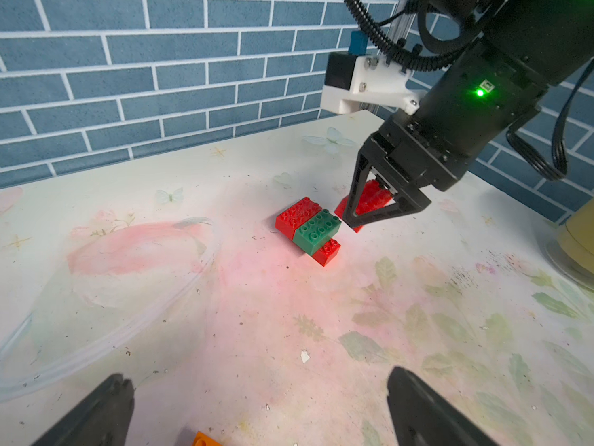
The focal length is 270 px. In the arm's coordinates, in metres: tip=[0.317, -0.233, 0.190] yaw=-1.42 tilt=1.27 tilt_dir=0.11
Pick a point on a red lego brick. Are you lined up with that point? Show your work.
Red lego brick: at (299, 213)
Going straight down, the gripper lands: below the image
Gap right in the image: about 0.071 m
Gap up in the image: about 0.237 m
Image right, in the arm's axes = (cos(yaw), sin(yaw)) = (cos(-1.42), sin(-1.42)) = (0.150, -0.989)
Image up, in the arm's axes = (-sin(yaw), cos(yaw)) = (0.989, 0.150)
Move = gap right * image right + gap up * image up = 0.071 * (0.150, -0.989) + 0.237 * (0.989, 0.150) = (0.245, -0.035) m
Target = tip + move = (0.317, -0.233) + (0.245, -0.035) = (0.562, -0.268) m
Length of the move = sqrt(0.245^2 + (-0.035)^2) = 0.247 m
Lined up (within 0.02 m)? 0.247 >= 0.02, so no
